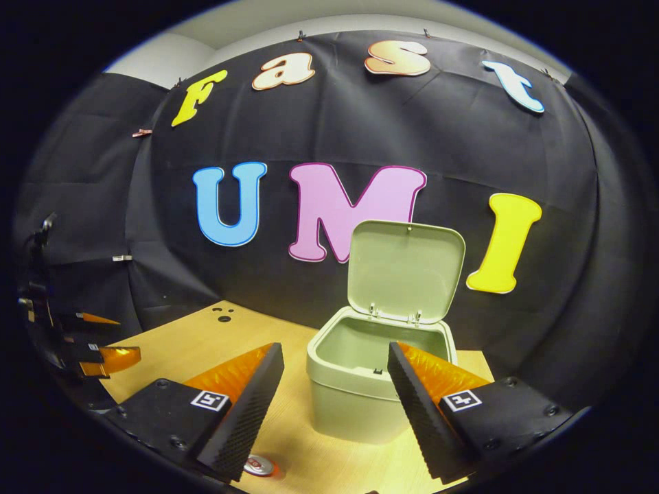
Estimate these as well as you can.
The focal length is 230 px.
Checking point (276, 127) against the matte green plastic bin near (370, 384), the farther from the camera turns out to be point (276, 127).
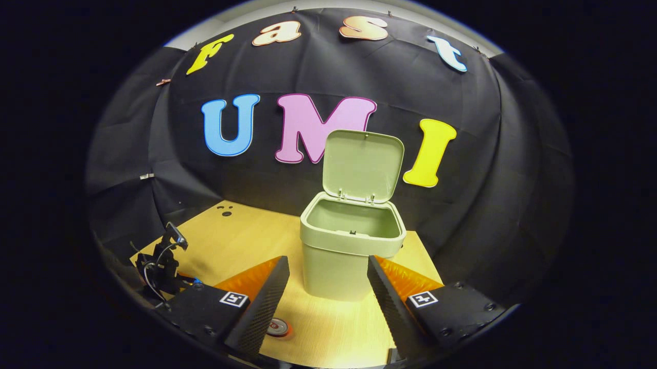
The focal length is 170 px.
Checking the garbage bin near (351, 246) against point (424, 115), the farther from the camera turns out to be point (424, 115).
